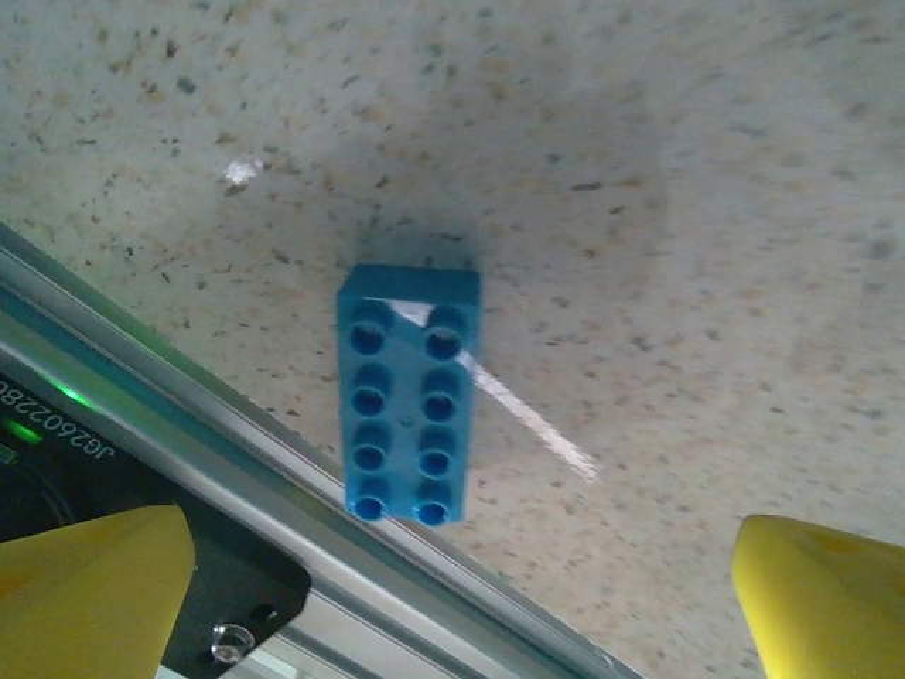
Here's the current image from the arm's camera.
<question>Which of the blue brick at pixel (x=412, y=393) or the brushed metal rail at pixel (x=214, y=425) would a right-to-left scan of the image pass over second?</question>
<answer>the brushed metal rail</answer>
<question>If the blue brick at pixel (x=412, y=393) slid into the brushed metal rail at pixel (x=214, y=425), which way would the brushed metal rail at pixel (x=214, y=425) get knocked from the camera's view, right or left?</question>
<answer>left</answer>
